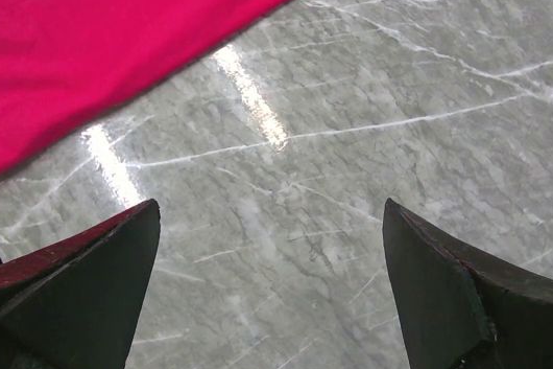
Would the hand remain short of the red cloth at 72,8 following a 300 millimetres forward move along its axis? No
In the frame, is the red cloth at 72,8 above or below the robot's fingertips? In the frame, the red cloth at 72,8 is above the robot's fingertips.
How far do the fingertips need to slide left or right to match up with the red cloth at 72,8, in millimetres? Approximately 165 millimetres left.
